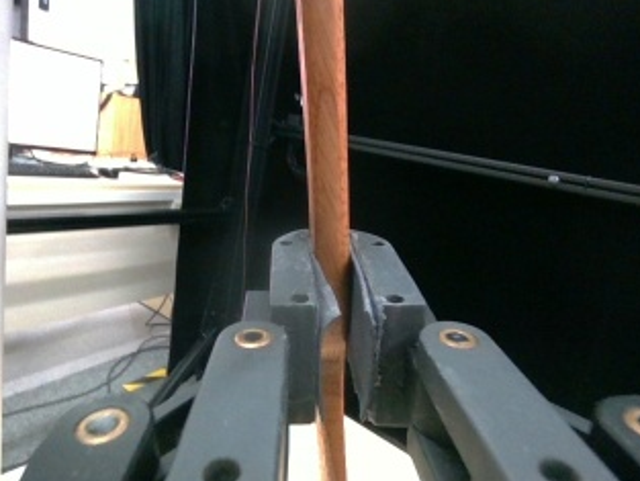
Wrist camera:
(1) Is the spot at (559, 193) nearer than 2.5 meters to the camera or not?
A. Yes B. No
Solution: A
(2) From the camera's viewpoint, is the spot at (221, 303) closer in than the spot at (379, 183)?
A. Yes B. No
Solution: B
(3) What's farther from the viewpoint: the spot at (50, 285) or the spot at (164, 127)?
A. the spot at (164, 127) B. the spot at (50, 285)
Solution: A
(4) Quick one: depth of the spot at (530, 76)?
A. 2.11 meters B. 1.05 meters
Solution: B
(5) Give the depth of the spot at (289, 103) relative to the camera.
A. 2.14 meters B. 1.39 meters
Solution: B
